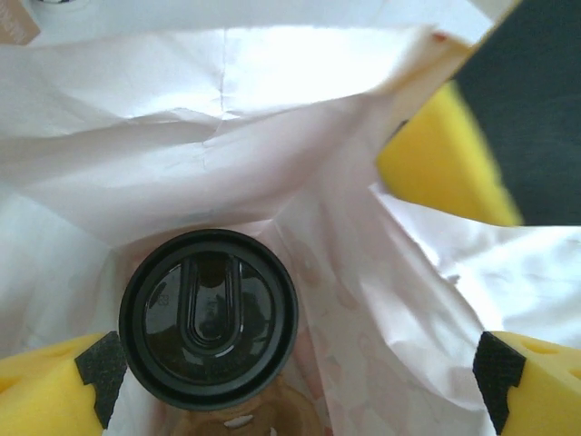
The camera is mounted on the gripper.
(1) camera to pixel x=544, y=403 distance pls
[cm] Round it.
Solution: about 7 cm
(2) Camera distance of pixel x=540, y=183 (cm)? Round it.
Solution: about 7 cm
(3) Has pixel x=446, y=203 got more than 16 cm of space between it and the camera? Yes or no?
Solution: no
